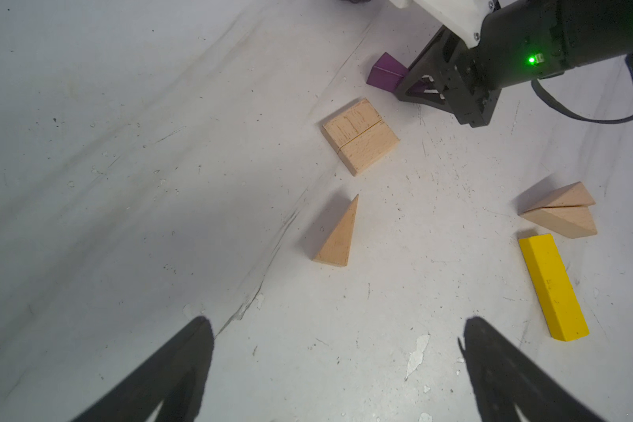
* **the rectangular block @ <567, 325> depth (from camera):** 24.4 cm.
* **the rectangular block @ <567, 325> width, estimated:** 3.4 cm.
